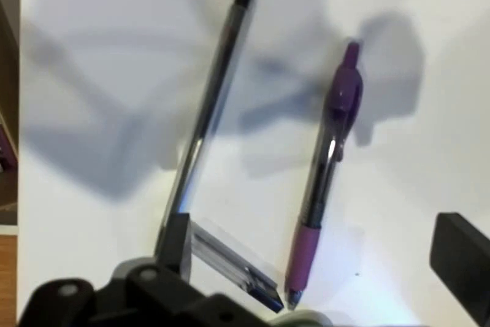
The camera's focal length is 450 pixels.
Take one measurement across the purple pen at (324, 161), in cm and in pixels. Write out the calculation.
Physical size ~ 12.9 cm
Opposite edges: (285, 294), (359, 43)
Apparent size = sqrt((359 - 285)**2 + (294 - 43)**2) = 262 px
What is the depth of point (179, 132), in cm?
19.6
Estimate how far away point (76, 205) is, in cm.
20.0
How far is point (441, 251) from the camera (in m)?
0.15
